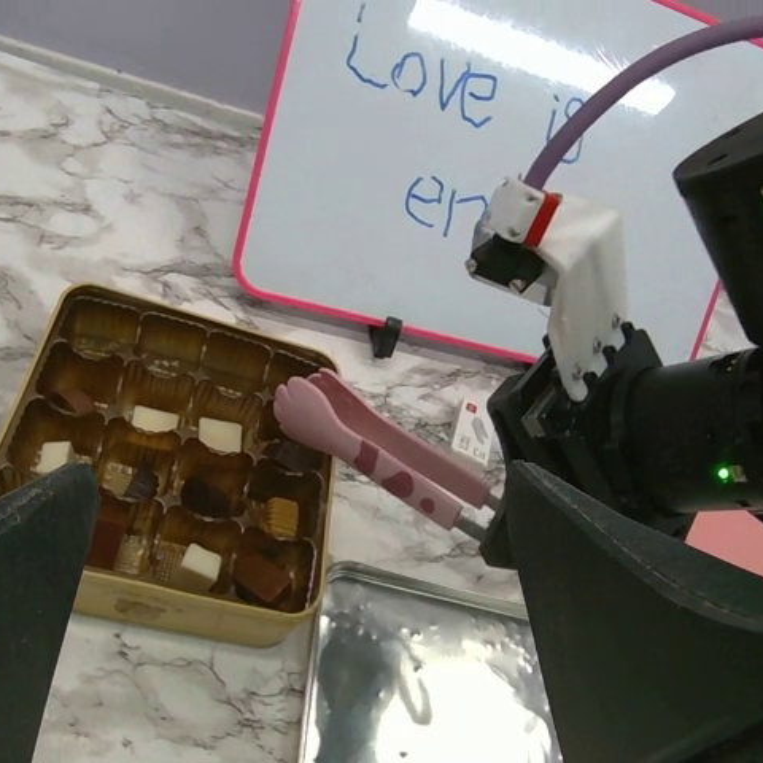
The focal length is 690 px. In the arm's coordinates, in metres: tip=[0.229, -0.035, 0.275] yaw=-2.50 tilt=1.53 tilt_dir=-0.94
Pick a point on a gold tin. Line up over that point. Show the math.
Gold tin: at (135, 353)
Where the gripper would land: (135, 729)
Error right in the picture: about -0.039 m
Error up in the picture: about 0.212 m
Picture right, in the arm's axes = (cos(yaw), sin(yaw)) = (cos(-2.50), sin(-2.50)) = (-0.801, -0.598)
Picture up, in the arm's axes = (-sin(yaw), cos(yaw)) = (0.598, -0.801)
Move = error right * picture right + error up * picture up = -0.039 * (-0.801, -0.598) + 0.212 * (0.598, -0.801) = (0.158, -0.146) m
Target = tip + move = (0.229, -0.035) + (0.158, -0.146) = (0.387, -0.181) m
Distance to move = sqrt(0.158^2 + (-0.146)^2) = 0.215 m
Lined up to begin with (within 0.02 m)? 0.215 >= 0.02, so no
